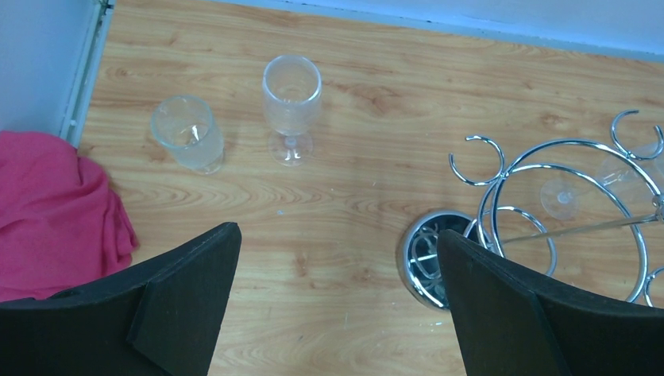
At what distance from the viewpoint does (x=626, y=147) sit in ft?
1.944

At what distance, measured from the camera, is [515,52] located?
0.618m

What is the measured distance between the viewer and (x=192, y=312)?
0.103 metres

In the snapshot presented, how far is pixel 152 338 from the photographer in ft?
0.269

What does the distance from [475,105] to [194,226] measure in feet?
1.592

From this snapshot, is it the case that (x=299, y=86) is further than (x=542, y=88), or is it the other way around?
(x=542, y=88)

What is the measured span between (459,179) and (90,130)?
550 mm

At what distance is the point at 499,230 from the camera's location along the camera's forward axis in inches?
20.58

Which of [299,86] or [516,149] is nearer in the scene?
[299,86]

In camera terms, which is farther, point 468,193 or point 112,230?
point 468,193

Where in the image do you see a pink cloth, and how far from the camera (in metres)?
(52, 212), 0.400 metres

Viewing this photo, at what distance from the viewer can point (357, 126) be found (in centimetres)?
54.1

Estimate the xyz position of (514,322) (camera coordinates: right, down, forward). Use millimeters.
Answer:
(45, 33, 82)

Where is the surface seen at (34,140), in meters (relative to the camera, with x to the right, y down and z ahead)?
(-0.369, -0.059, 0.428)

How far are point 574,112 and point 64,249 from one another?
31.52 inches

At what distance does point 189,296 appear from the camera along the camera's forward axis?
4.00 inches

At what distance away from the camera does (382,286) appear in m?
0.480

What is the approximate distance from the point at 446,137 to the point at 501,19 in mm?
257
